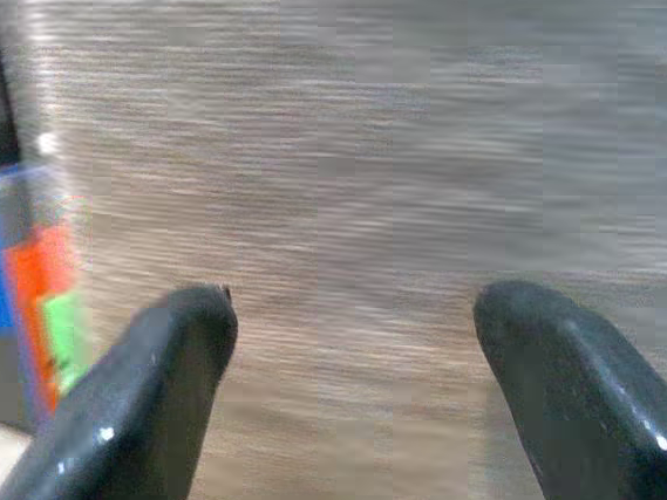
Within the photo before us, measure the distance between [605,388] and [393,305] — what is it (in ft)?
0.194

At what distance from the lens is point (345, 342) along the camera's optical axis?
0.408 feet

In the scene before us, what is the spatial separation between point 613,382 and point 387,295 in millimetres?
60

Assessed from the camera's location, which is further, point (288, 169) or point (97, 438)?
point (288, 169)

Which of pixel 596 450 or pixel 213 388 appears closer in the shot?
pixel 596 450

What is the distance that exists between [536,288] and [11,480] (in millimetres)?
84

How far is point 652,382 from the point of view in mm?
63

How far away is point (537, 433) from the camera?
0.079 m

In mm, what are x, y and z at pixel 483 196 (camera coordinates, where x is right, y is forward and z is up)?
(33, 107, 12)

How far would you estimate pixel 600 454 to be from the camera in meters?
0.064

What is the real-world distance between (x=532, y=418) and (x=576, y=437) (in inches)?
0.47

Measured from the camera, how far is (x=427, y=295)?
0.116m

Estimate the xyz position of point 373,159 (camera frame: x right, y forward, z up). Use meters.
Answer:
(0.009, 0.107, 0.020)

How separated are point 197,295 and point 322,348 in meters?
0.047

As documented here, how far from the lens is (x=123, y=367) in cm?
6.5

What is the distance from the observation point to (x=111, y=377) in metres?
0.063

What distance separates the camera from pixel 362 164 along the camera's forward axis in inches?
4.25

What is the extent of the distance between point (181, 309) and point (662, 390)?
0.230 feet

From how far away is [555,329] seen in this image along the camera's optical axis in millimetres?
74

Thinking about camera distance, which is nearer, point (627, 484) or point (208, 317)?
point (627, 484)

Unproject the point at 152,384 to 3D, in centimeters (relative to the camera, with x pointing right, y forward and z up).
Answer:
(-2.4, 6.2, -1.8)
